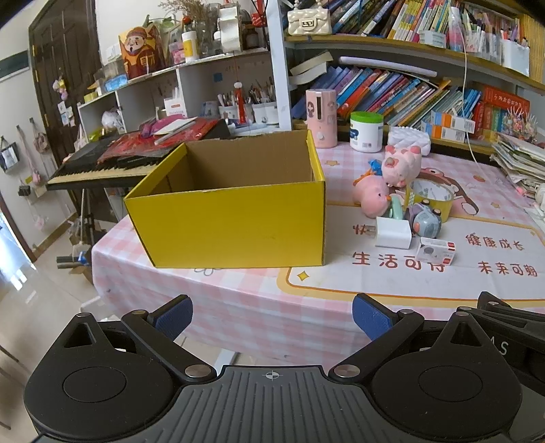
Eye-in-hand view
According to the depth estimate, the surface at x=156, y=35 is 716 millimeters from the camera.
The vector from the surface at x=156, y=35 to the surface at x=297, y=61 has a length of 613 millimeters.
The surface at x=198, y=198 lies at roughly 266 millimeters from the camera.
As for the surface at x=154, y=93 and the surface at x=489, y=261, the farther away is the surface at x=154, y=93.
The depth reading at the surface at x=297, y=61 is 681 millimeters.
